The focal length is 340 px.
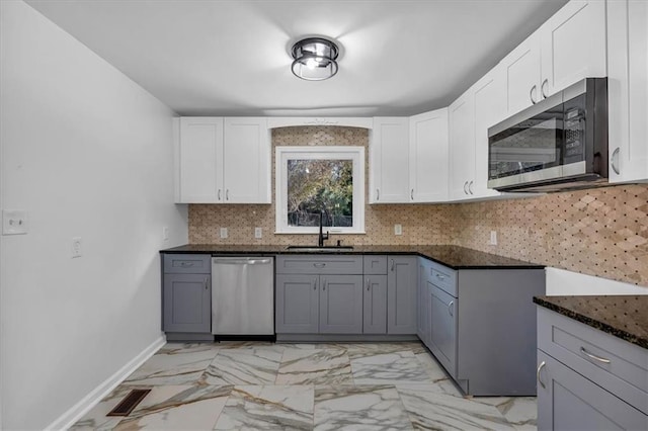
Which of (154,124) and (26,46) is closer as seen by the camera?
(26,46)

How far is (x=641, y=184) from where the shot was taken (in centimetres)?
157

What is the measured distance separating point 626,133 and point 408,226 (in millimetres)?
2551

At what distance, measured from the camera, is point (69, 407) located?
78.5 inches

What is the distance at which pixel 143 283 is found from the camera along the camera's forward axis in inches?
113

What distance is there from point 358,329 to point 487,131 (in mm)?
2036

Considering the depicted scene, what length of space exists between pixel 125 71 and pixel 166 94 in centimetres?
49

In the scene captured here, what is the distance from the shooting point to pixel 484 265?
92.0 inches

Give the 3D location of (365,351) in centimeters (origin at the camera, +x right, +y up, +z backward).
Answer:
(37, -122, -304)

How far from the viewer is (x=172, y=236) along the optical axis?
346cm

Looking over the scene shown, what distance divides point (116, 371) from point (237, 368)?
851 mm

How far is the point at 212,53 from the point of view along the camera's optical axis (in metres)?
2.25

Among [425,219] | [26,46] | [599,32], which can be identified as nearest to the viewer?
[599,32]

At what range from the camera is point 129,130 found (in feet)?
8.73

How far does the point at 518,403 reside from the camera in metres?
2.23

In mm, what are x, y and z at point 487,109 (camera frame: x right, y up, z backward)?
(1131, 732, -2350)

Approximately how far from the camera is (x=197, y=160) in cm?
350

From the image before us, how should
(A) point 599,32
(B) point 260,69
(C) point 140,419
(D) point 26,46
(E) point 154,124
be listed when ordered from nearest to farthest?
(A) point 599,32 → (D) point 26,46 → (C) point 140,419 → (B) point 260,69 → (E) point 154,124

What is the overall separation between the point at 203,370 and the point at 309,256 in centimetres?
129

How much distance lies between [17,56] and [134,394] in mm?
2140

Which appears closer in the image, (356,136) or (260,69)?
(260,69)

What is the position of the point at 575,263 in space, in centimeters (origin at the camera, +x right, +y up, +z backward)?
(152, -29, -205)

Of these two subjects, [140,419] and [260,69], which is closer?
[140,419]
